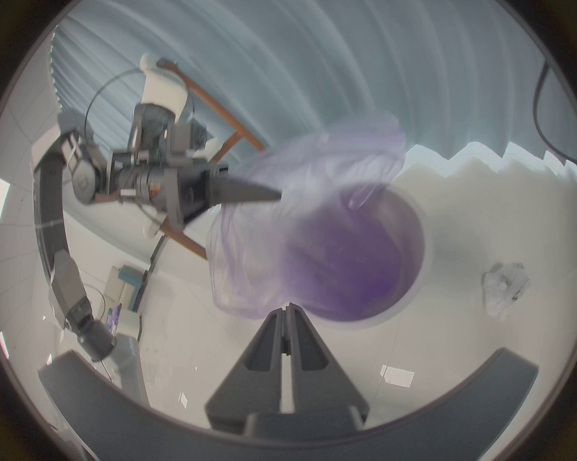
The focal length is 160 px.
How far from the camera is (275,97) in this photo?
0.434m

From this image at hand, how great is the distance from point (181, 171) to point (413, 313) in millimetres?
457

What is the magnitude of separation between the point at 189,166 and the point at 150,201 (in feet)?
0.262

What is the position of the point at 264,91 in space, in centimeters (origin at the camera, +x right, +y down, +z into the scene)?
(-8.2, -47.2, 41.3)

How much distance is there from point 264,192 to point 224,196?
41mm

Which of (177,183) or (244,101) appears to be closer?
(177,183)

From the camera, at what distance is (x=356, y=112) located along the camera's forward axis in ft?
1.282

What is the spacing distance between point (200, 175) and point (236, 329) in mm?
612

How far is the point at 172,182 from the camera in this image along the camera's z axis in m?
0.102

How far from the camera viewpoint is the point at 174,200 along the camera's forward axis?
0.109 metres

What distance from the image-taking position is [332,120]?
41.1 centimetres

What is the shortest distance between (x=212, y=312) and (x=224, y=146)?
2.441 feet

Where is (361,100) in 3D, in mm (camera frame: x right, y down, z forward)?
(197, -351, 317)

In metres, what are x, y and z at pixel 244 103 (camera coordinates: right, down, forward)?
(-0.149, -0.434, 0.425)

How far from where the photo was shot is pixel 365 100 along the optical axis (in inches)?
11.98

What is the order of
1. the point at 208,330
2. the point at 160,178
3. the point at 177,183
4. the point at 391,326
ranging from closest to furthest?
the point at 177,183
the point at 160,178
the point at 391,326
the point at 208,330

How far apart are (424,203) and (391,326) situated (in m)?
0.347

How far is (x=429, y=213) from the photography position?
1.101 ft

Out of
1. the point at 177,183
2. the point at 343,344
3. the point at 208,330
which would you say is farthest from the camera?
the point at 208,330

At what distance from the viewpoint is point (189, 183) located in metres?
0.119

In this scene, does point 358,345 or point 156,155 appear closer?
point 156,155

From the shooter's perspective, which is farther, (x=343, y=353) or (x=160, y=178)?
(x=343, y=353)

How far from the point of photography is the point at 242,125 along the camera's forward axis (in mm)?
434
